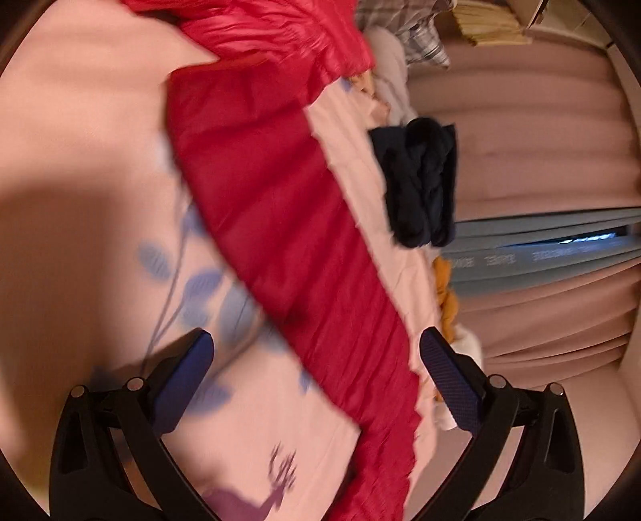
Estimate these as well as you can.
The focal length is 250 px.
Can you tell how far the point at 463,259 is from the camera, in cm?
123.4

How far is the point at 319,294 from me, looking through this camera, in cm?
17.3

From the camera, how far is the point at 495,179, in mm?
1011

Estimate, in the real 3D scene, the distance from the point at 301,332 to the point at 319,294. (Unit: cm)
2.9

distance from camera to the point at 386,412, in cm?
26.9

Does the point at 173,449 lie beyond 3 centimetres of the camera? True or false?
True.

